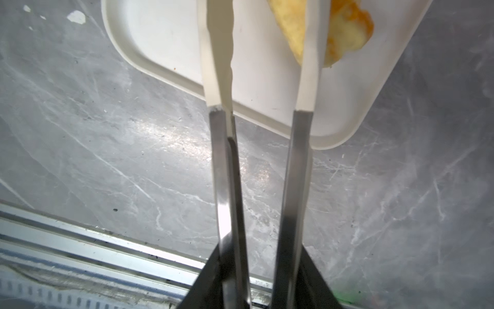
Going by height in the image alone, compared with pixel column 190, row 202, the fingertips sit lower.
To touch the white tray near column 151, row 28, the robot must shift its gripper 8.3 cm left, 10.6 cm up and 10.3 cm forward.
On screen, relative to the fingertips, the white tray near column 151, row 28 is higher.
